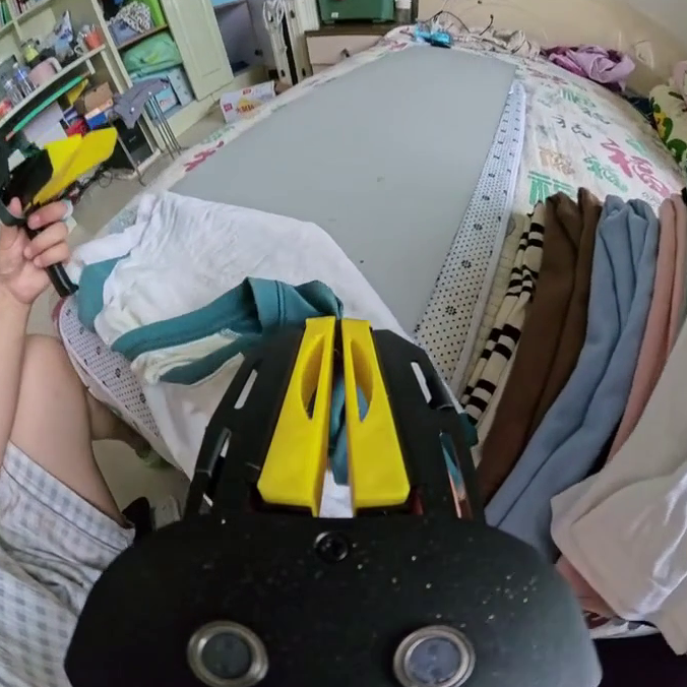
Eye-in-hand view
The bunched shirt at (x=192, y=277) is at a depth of 367 mm.
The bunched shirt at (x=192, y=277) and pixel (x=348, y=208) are 252 mm apart.
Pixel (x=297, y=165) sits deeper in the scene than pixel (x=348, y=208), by 63 mm.
